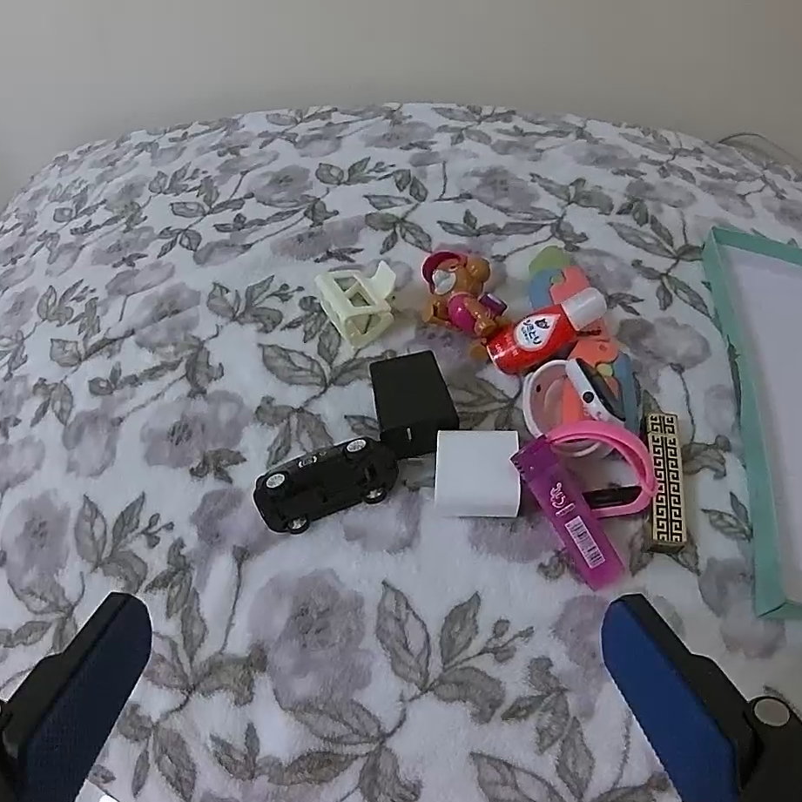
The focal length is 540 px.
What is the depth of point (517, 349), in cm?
29.8
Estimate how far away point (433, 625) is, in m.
0.24
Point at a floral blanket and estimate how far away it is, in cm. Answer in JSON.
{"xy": [373, 701], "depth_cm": 22.9}
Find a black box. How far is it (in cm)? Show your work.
Location: (416, 407)
Edge pixels: (405, 355), (424, 454)
Size in the image = sqrt((424 - 405)**2 + (454 - 355)**2) = 101 px
True size ~ 5.6 cm
Distance = focal length * true size / size in the image = 540 * 5.6 / 101 = 29.9 cm
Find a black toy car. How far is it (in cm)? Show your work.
Location: (348, 473)
Edge pixels: (259, 510), (396, 456)
Size in the image = sqrt((396 - 259)**2 + (510 - 456)**2) = 147 px
True size ~ 7.4 cm
Distance = focal length * true size / size in the image = 540 * 7.4 / 147 = 27.2 cm
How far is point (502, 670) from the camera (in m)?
0.23
